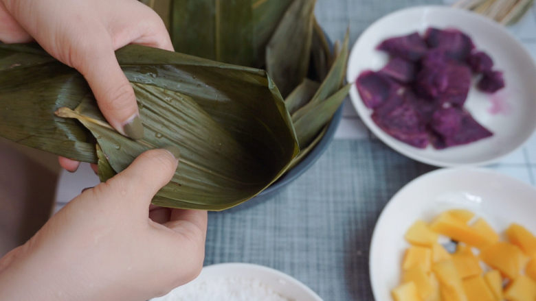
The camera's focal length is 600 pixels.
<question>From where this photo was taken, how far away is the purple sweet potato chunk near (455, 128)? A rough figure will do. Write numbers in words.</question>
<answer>nineteen inches</answer>
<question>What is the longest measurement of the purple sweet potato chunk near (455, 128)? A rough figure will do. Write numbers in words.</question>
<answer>two inches</answer>
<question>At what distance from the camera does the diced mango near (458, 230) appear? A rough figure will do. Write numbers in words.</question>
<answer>eighteen inches</answer>
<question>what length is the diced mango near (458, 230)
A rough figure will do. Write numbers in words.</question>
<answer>two inches</answer>
